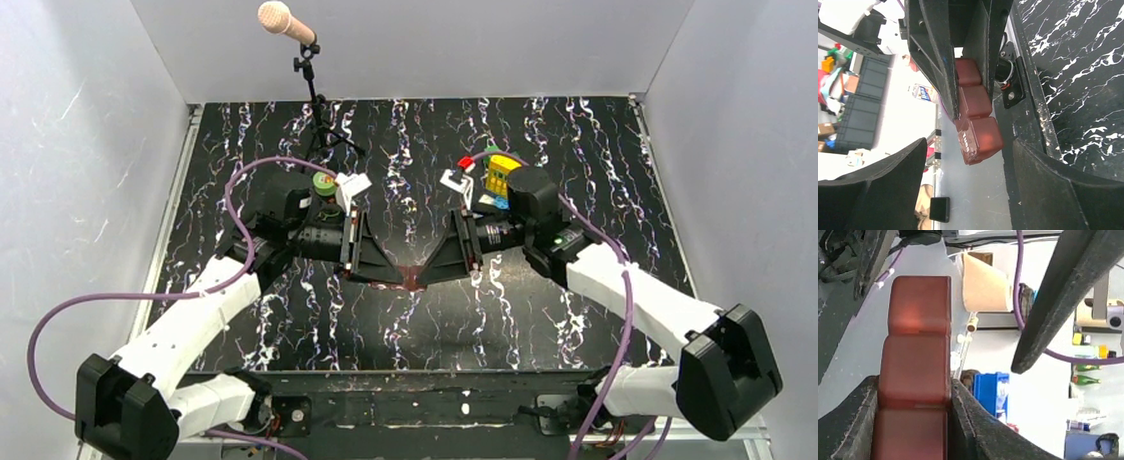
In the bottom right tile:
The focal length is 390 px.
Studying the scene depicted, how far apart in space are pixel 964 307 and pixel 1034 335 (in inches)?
33.19

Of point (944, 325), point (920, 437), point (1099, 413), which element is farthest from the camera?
point (1099, 413)

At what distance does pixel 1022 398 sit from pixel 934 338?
7.955ft

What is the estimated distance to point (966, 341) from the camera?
101.8cm

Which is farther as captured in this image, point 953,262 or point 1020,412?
point 1020,412

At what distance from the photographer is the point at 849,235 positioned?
19.15 inches

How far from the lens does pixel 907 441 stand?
11.2 centimetres

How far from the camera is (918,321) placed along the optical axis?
5.41 inches

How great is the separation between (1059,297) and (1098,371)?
2.839 m

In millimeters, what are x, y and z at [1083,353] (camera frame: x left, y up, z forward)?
(-771, -54, 2859)

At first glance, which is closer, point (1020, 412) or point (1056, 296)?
point (1056, 296)

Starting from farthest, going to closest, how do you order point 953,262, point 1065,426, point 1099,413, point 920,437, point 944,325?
point 1099,413 → point 1065,426 → point 953,262 → point 944,325 → point 920,437

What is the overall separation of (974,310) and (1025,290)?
5.825ft

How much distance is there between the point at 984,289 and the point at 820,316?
0.558 m

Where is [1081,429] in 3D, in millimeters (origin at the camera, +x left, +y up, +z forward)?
(-686, -530, 2593)

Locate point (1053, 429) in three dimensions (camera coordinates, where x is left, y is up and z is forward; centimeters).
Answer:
(-47.4, -49.3, 239.4)

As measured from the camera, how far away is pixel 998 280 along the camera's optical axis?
0.946 m

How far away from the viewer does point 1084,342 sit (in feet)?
9.544

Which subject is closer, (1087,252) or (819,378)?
(1087,252)

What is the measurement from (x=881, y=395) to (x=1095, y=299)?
2.841ft

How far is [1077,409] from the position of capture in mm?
2699

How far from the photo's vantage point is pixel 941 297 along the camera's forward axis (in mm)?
144

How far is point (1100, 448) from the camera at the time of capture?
226.5cm
